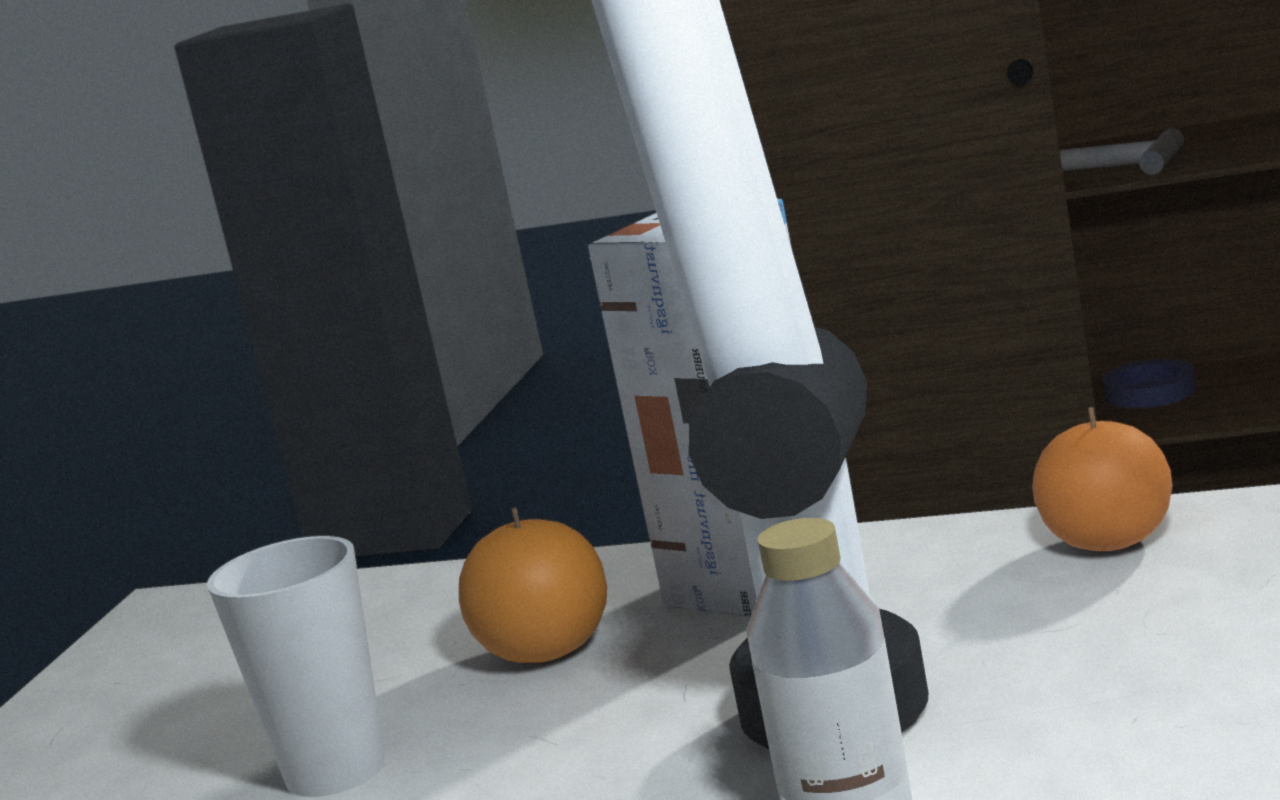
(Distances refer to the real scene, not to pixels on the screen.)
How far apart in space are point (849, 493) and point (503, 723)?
8.35 inches

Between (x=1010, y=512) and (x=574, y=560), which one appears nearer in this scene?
(x=574, y=560)

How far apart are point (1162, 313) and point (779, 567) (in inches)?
73.62

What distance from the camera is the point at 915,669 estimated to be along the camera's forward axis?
0.862 meters

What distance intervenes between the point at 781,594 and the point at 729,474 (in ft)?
0.244

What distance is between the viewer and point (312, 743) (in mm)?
902

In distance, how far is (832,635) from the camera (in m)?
0.762

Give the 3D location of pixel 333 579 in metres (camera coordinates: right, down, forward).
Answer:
(-0.134, 0.078, 0.886)

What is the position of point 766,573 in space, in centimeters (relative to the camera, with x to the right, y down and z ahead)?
(4.8, 6.6, 77.4)

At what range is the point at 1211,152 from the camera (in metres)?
2.292

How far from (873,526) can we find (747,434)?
291mm

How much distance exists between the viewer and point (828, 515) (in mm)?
840

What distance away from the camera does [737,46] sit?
7.371 ft

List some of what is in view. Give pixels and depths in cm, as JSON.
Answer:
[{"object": "cup", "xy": [305, 659], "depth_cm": 88.7}]

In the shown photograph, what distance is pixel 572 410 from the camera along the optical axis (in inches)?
156.39

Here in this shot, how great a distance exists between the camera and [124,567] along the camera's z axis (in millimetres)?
3595

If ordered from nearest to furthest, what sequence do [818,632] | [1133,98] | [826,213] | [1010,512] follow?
[818,632] < [1010,512] < [826,213] < [1133,98]

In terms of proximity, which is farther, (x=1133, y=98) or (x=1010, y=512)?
(x=1133, y=98)
